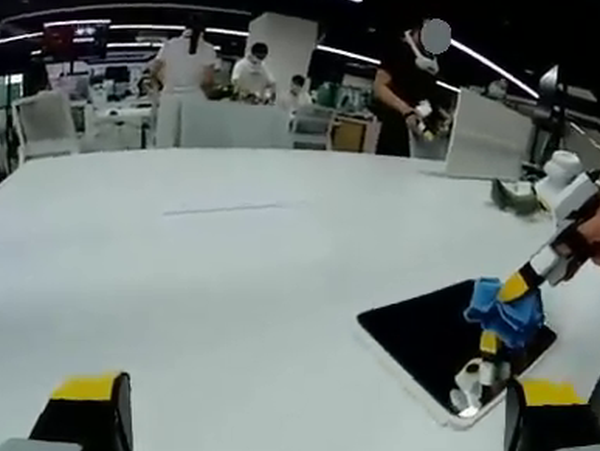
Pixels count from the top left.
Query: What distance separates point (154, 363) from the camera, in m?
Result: 0.248 m from the camera.
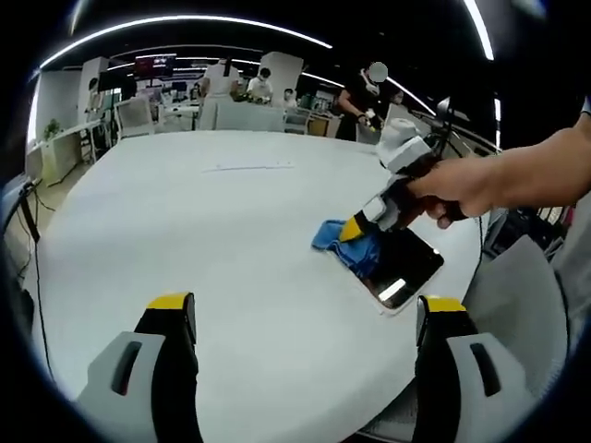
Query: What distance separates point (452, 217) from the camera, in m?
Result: 0.212 m from the camera.
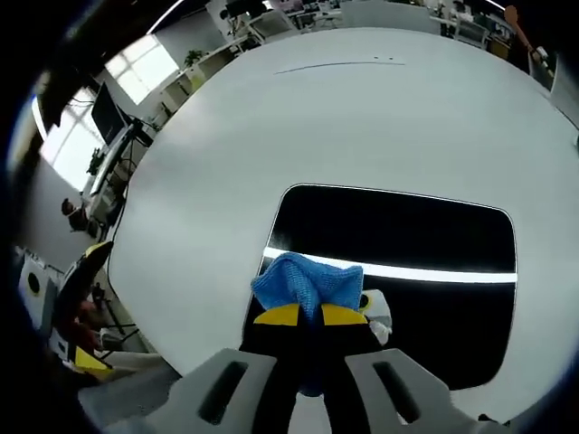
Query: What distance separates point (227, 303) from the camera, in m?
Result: 0.158 m from the camera.
